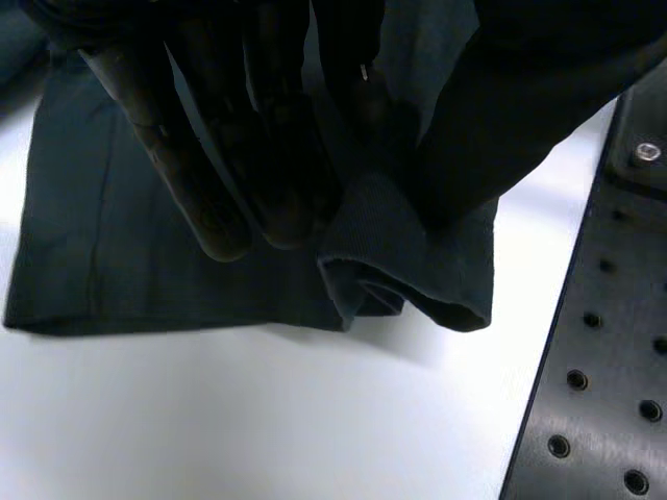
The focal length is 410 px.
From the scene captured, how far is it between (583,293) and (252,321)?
0.215 m

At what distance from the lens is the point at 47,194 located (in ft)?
1.054

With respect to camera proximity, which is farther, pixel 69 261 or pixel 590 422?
pixel 69 261

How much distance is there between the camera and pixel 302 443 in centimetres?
24.3

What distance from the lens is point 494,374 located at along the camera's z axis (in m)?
0.254

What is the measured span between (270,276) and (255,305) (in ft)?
0.073

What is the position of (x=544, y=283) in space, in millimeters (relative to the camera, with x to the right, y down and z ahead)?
(141, 20, 274)

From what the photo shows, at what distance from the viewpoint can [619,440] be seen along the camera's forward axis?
0.744ft

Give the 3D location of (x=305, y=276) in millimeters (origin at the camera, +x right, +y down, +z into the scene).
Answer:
(-20, 16, 280)

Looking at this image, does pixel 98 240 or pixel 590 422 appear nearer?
pixel 590 422

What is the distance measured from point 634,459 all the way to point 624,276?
0.109 metres

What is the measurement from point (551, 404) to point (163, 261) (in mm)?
269

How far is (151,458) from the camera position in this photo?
0.796 ft

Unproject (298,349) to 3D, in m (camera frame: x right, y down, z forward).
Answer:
(-0.023, 0.062, 0.264)

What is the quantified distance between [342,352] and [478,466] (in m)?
0.102

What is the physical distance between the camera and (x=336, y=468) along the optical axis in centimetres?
23.7

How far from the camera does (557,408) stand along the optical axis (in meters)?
0.236

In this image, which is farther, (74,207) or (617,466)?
(74,207)

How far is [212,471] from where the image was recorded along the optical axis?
23.9 cm

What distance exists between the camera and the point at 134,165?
0.331 metres

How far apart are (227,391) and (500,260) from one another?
201mm
